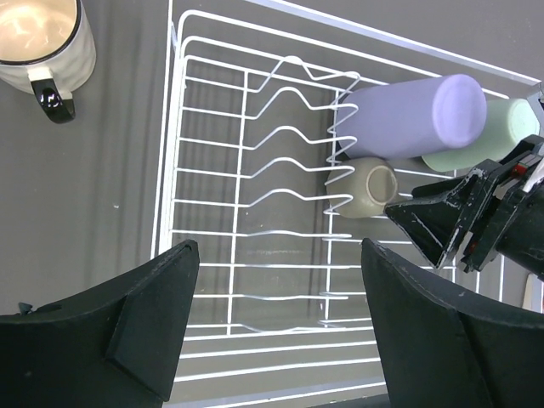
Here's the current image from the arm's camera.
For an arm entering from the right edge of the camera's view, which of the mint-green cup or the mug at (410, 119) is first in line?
the mint-green cup
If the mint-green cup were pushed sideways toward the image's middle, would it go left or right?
left
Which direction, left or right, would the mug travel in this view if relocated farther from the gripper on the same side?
right
